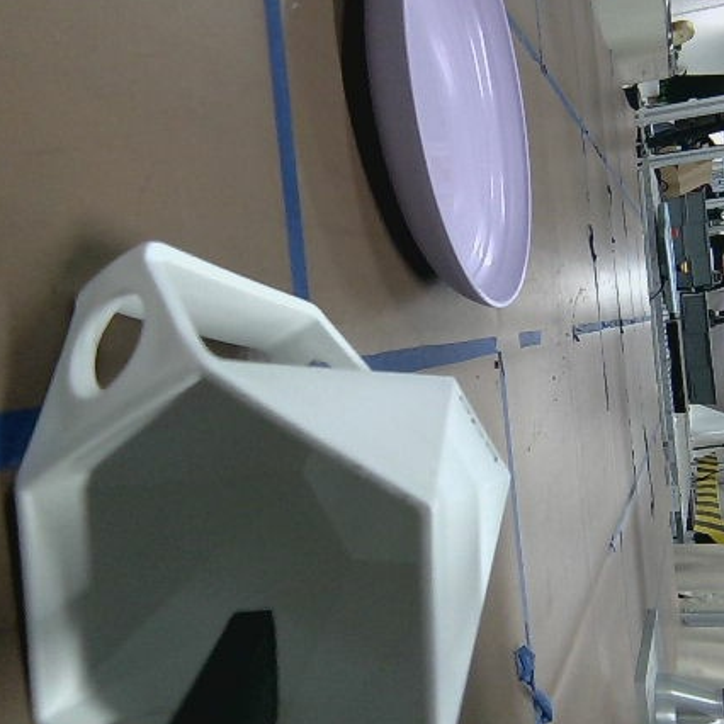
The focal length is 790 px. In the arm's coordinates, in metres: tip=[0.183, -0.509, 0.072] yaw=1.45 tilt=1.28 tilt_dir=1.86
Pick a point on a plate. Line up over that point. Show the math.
Plate: at (441, 50)
Going straight down, the gripper lands at: (193, 616)
Offset right in the image ≈ 0.154 m
Offset up in the image ≈ 0.260 m
Image right, in the arm's axes = (cos(yaw), sin(yaw)) = (cos(1.45), sin(1.45)) = (0.121, 0.993)
Image up, in the arm's axes = (-sin(yaw), cos(yaw)) = (-0.993, 0.121)
Move = offset right × image right + offset up × image up = 0.154 × (0.121, 0.993) + 0.260 × (-0.993, 0.121) = (-0.240, 0.184) m
New position = tip + move = (0.183, -0.509) + (-0.240, 0.184) = (-0.057, -0.325) m
Length of the move = √((-0.240)² + 0.184²) = 0.302 m
Lined up to begin with (within 0.02 m)? 0.302 ≥ 0.02, so no
